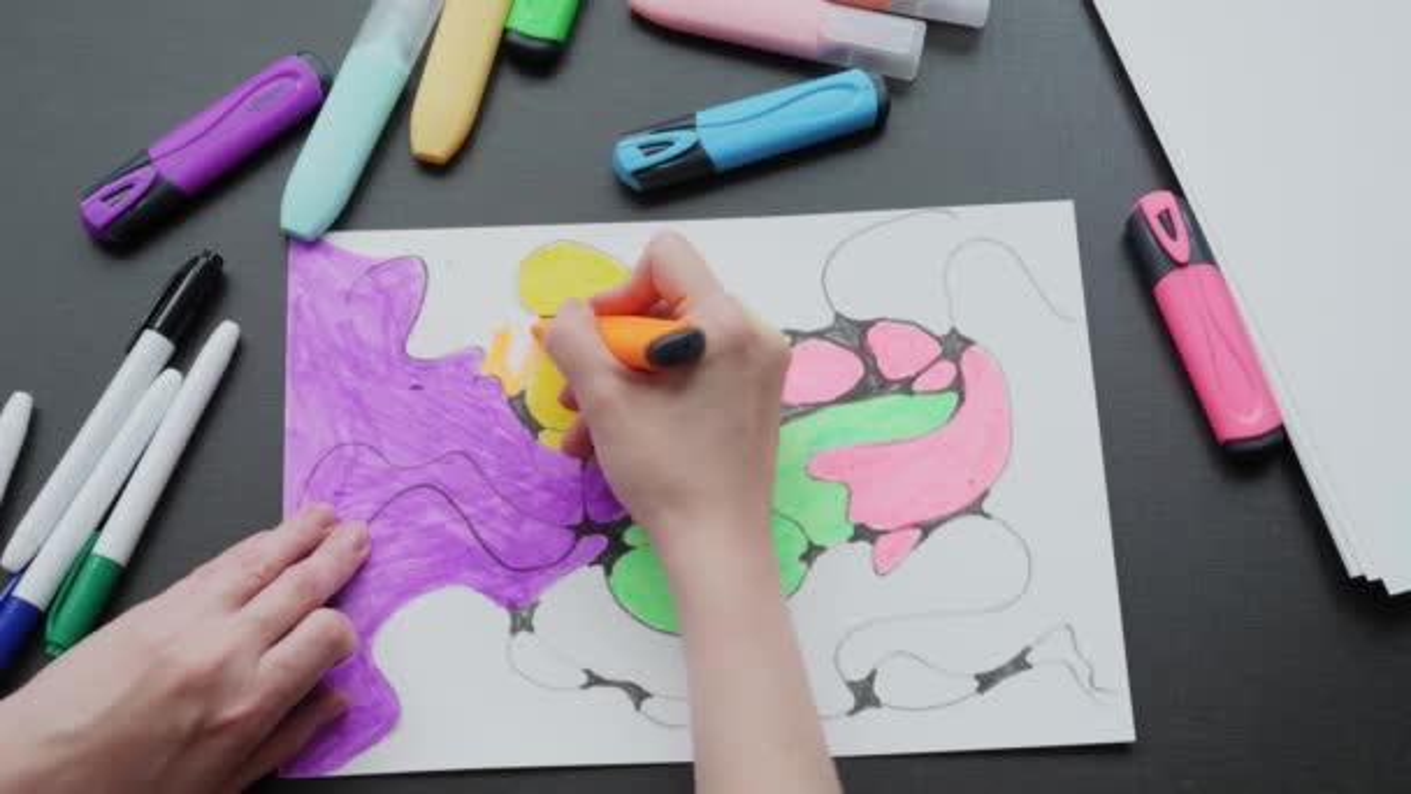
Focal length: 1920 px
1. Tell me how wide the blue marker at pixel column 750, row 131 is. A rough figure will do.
approximately 2 cm
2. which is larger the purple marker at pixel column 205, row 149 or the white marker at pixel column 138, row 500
the white marker
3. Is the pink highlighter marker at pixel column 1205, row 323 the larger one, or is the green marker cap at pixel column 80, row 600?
the pink highlighter marker
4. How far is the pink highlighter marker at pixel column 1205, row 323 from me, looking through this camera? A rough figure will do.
approximately 70 cm
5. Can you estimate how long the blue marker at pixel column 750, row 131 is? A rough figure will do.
approximately 11 cm
